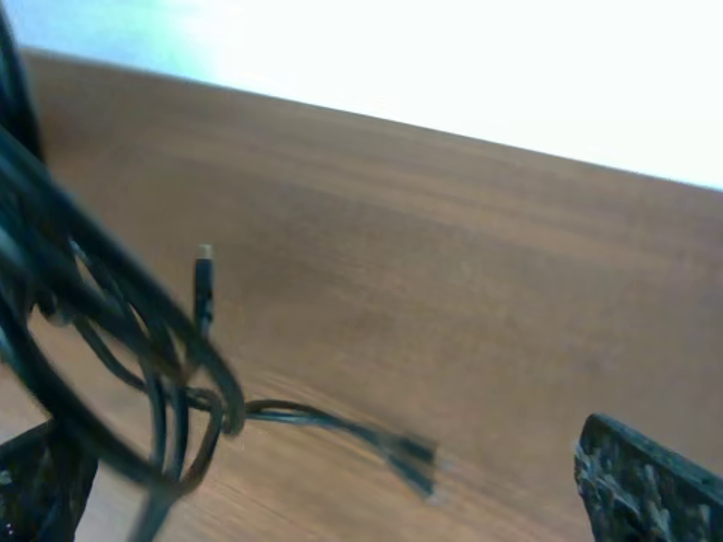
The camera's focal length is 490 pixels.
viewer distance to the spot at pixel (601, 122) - 551 millimetres
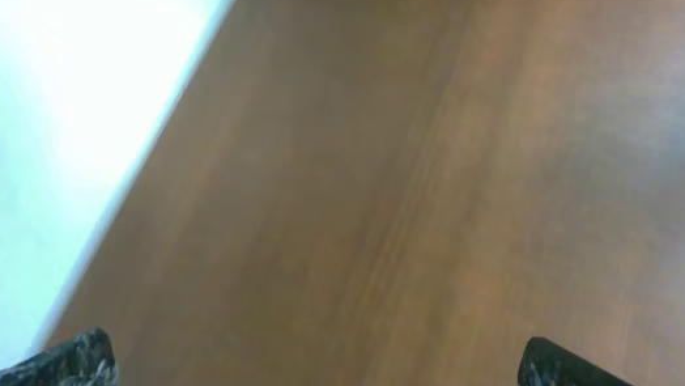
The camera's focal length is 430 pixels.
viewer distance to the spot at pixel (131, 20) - 567 millimetres
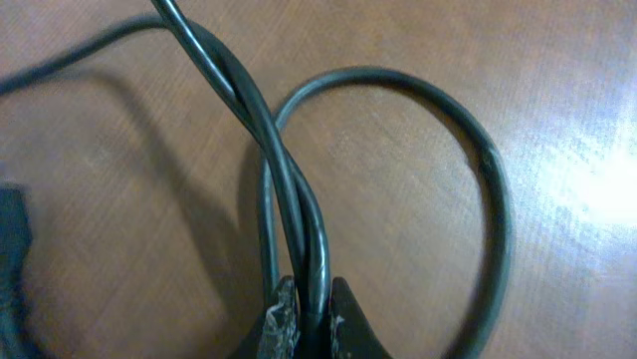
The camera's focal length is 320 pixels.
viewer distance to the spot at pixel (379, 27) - 152 millimetres
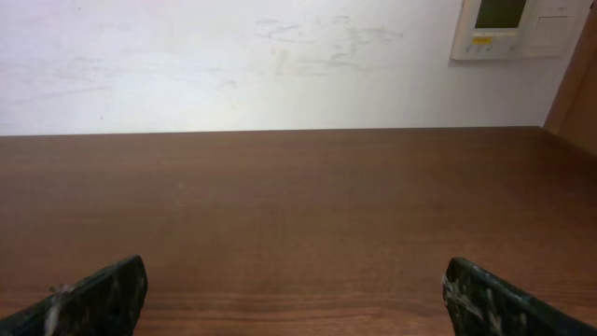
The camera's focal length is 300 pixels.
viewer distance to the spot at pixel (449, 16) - 535 millimetres
